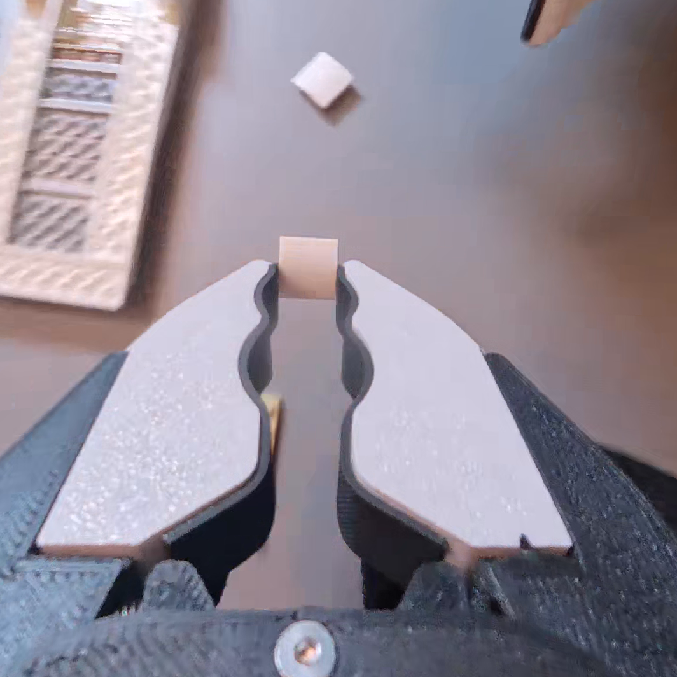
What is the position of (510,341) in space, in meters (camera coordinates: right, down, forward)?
(0.060, 0.000, 0.184)

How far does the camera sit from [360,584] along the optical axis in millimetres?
179

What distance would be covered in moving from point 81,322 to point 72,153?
6.3cm

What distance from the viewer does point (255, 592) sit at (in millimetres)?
179

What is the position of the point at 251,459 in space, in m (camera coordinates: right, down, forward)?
(-0.013, 0.017, 0.075)

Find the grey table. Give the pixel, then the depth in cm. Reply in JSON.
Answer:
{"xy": [558, 221], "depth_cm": 18.7}

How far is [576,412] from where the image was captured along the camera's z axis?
0.598 feet

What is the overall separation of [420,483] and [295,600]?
0.128m

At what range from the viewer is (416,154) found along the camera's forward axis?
0.621 feet

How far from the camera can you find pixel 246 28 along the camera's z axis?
0.194m

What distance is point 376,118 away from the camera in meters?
0.190

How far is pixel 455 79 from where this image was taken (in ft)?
0.626

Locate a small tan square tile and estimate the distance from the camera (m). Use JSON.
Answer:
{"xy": [308, 266], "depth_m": 0.139}

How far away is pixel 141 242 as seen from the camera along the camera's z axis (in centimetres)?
18.8
